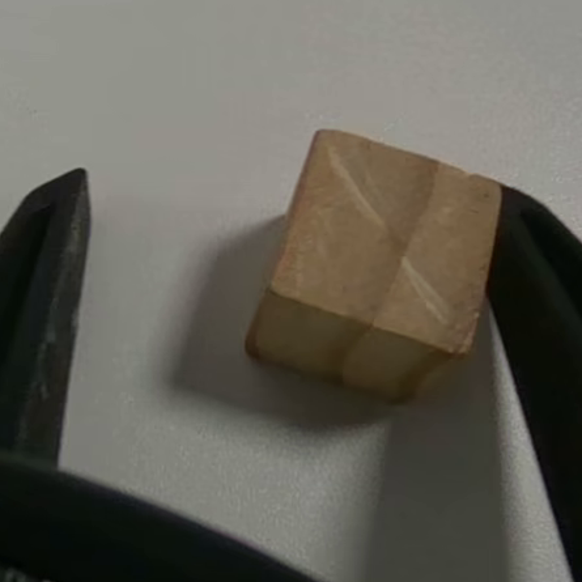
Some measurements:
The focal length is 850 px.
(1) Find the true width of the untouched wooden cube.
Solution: ~2.5 cm
